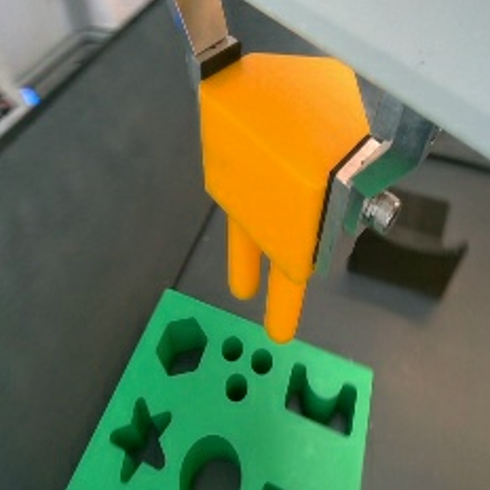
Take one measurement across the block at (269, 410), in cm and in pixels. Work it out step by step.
Real size ≈ 24.3 cm
Edges: (106, 410), (368, 410)
Size in pixels = 368 - 106 = 262 px
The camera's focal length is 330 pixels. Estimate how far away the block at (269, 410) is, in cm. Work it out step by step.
Distance from the camera = focal length × real size / size in pixels = 330 × 24.3 / 262 = 30.6 cm
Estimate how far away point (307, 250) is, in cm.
13.1
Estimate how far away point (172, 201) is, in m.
0.452
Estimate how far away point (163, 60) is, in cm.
48.3
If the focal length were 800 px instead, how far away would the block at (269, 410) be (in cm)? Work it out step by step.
Distance from the camera = focal length × real size / size in pixels = 800 × 24.3 / 262 = 74.2 cm
